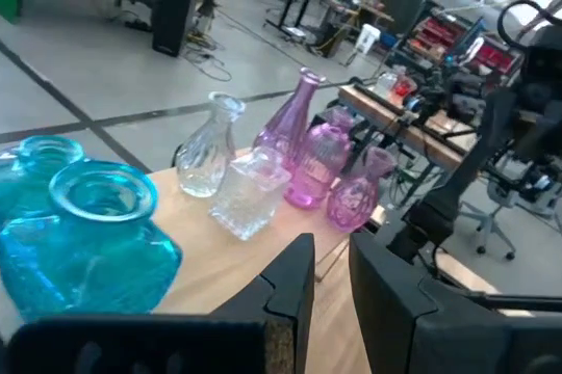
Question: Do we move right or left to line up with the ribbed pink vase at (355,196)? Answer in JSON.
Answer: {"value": "right"}

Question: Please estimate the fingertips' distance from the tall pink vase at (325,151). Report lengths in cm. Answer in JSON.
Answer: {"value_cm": 30}

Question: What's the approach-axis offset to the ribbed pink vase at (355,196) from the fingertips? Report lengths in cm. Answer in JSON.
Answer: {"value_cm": 29}

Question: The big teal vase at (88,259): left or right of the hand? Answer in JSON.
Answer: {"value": "left"}

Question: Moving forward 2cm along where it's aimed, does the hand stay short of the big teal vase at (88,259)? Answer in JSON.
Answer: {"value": true}

